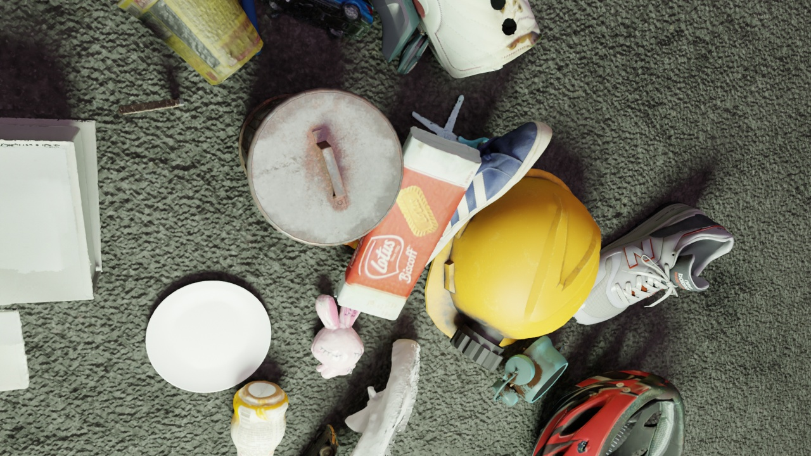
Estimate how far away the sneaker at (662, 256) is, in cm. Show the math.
Edge pixels: (574, 317), (733, 237)
True size across the view ≈ 23.9 cm
Apparent size = √((733 - 574)² + (317 - 237)²) = 178 px
Focal length ≈ 580 px
Depth = focal length · true size / apparent size = 580 · 23.9 / 178 = 77.9 cm
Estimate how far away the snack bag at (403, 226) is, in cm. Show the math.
Edge pixels: (449, 140), (368, 314)
True size across the view ≈ 20.4 cm
Apparent size = √((449 - 368)² + (314 - 140)²) = 192 px
Depth = focal length · true size / apparent size = 580 · 20.4 / 192 = 61.6 cm
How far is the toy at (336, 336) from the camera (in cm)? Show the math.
Edge pixels: (332, 296), (324, 378)
True size across the view ≈ 9.8 cm
Apparent size = √((332 - 324)² + (378 - 296)²) = 82 px
Depth = focal length · true size / apparent size = 580 · 9.8 / 82 = 69.3 cm
